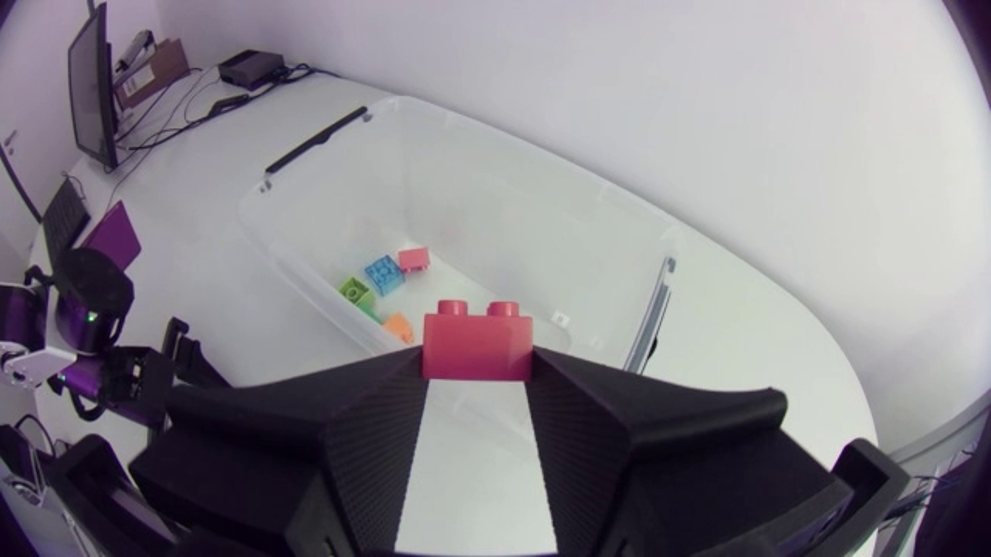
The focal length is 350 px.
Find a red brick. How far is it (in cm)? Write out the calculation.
Location: (479, 338)
Endpoints: (423, 341), (531, 341)
Size in pixels = 531 - 423 = 108 px
Real size: about 3.0 cm
Depth = focal length * real size / size in pixels = 350 * 3.0 / 108 = 9.7 cm
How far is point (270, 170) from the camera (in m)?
0.226
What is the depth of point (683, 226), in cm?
47.9
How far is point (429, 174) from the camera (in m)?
0.331
